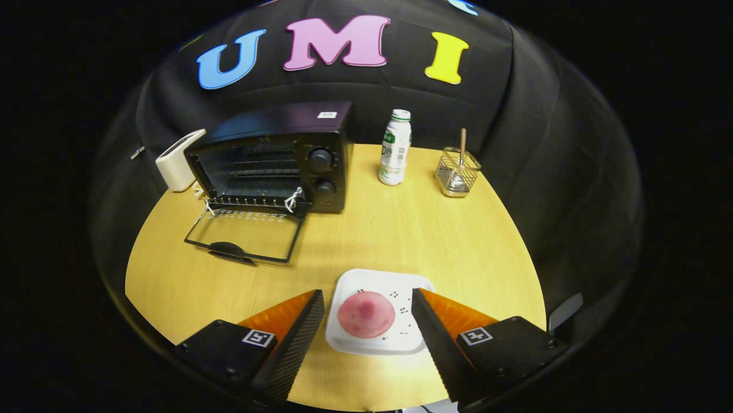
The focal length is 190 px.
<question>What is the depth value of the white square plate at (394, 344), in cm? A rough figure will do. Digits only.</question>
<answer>20</answer>
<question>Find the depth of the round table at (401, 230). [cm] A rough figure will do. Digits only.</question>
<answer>35</answer>
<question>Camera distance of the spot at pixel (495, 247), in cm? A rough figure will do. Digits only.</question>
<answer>32</answer>
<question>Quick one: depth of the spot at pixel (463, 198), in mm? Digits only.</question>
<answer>432</answer>
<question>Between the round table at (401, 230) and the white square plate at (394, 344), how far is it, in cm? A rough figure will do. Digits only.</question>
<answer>23</answer>
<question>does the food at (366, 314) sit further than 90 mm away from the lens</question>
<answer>Yes.</answer>
